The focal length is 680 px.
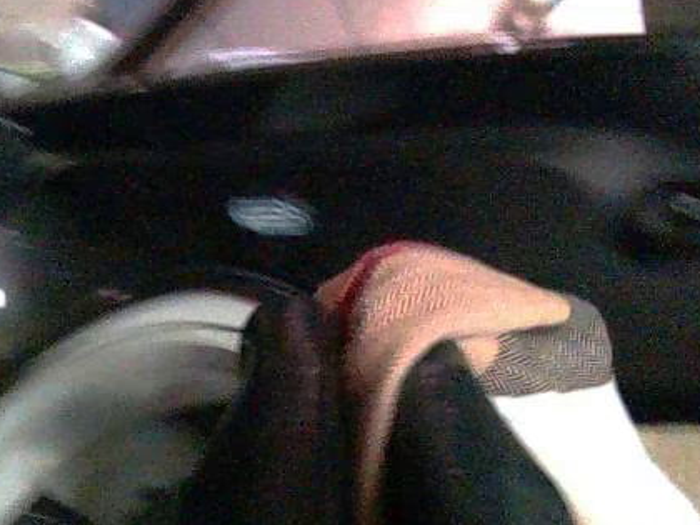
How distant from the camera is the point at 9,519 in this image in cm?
41.9

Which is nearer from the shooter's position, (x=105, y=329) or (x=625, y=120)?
(x=625, y=120)

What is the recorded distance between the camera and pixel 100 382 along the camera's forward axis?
39.8cm

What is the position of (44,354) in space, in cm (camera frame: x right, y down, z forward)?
(-17.3, 5.2, 36.8)

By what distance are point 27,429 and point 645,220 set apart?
1.138 ft

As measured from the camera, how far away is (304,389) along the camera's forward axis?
70 mm

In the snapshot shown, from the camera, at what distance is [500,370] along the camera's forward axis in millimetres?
93

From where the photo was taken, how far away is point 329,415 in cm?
6.8

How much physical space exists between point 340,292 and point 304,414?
32mm

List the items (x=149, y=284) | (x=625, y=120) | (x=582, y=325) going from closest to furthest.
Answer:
(x=582, y=325)
(x=625, y=120)
(x=149, y=284)

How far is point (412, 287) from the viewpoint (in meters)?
0.092

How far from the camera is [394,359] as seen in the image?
76mm

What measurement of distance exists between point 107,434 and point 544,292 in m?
0.404

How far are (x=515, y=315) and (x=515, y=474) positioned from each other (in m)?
0.036

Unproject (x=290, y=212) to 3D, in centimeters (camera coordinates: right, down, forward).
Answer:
(-2.7, -2.3, 30.6)

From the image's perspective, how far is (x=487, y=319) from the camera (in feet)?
0.298

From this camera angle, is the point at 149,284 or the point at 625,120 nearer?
the point at 625,120

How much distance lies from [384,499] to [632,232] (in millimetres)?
196

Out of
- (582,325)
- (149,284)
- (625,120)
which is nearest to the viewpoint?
(582,325)

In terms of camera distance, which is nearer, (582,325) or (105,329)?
(582,325)

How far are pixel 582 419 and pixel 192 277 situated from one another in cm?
27.4

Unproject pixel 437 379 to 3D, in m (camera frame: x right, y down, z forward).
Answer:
(0.009, 0.012, 0.073)

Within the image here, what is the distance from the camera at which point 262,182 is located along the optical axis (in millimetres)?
309
